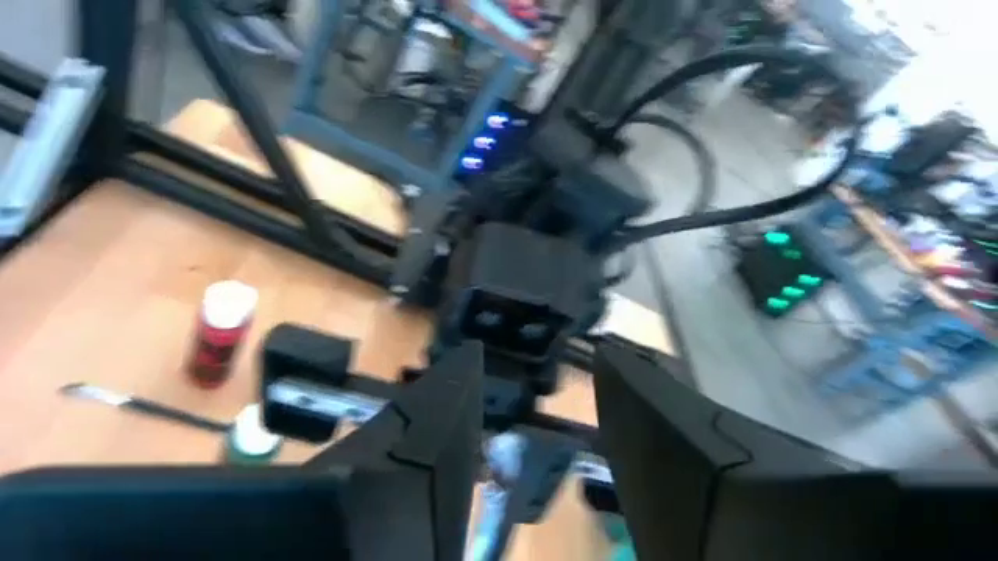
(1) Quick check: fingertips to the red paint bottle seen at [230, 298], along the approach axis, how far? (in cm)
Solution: 22.4 cm
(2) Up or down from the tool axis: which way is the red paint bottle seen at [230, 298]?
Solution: Down
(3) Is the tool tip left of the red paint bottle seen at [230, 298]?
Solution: No
